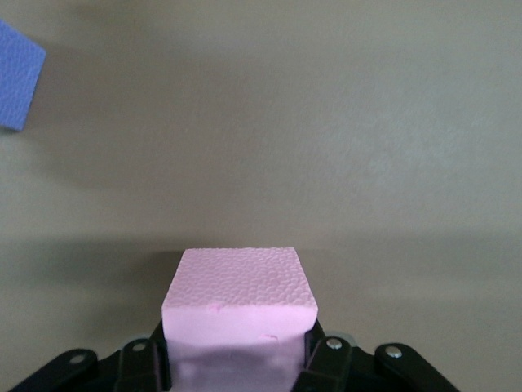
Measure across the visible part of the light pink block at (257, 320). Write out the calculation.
Actual size ≈ 5.8 cm
Edge pixels: (162, 320), (314, 320)
Size in pixels = 314 − 162 = 152 px
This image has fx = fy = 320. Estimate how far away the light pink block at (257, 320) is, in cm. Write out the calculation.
Distance = focal length × actual size ÷ size in pixels = 320 × 5.8 ÷ 152 = 12.2 cm
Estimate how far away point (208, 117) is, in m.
0.22
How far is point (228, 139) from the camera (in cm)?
22.5
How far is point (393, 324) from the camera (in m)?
0.23
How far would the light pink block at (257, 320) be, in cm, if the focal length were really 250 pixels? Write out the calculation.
Distance = focal length × actual size ÷ size in pixels = 250 × 5.8 ÷ 152 = 9.5 cm
